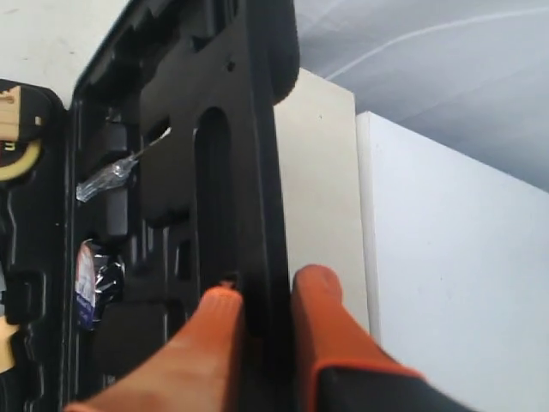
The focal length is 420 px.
farthest of the lid @ (214, 129) and the spot at (425, 359) = spot at (425, 359)
the white panel @ (455, 257) depth estimate (millimeters) = 648
distance from camera to the spot at (488, 273) (millimeters) = 702
depth of the spot at (410, 163) (millimeters) = 631
depth to the spot at (250, 231) (millimeters) = 115
